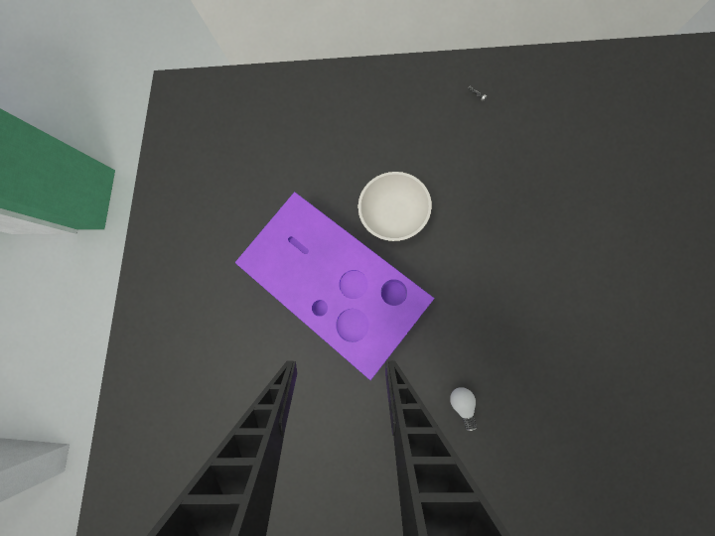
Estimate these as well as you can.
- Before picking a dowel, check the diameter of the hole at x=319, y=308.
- about 17 mm
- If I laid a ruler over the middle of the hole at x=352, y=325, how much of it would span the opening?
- about 34 mm
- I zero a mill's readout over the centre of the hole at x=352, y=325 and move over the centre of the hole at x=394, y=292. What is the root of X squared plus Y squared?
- about 53 mm
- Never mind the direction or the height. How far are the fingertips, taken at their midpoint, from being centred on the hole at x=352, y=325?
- about 20 mm
